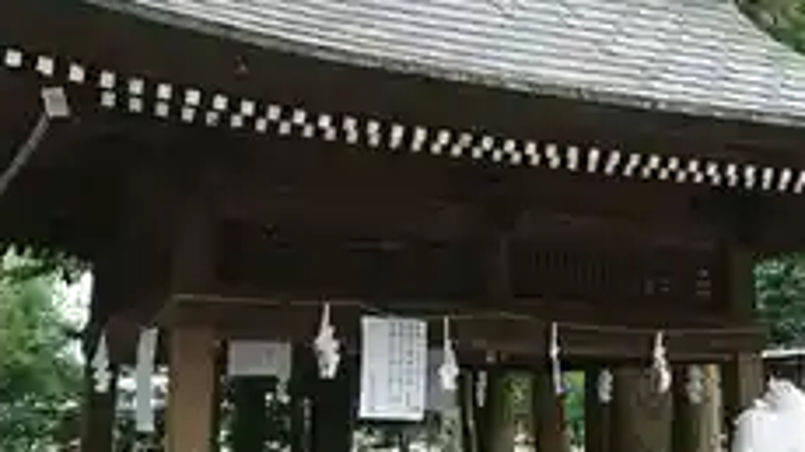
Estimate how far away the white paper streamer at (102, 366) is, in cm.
680.3
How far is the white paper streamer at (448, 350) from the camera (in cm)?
578.5
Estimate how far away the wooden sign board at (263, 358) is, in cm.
675.4
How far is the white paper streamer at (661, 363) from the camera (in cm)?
635.5
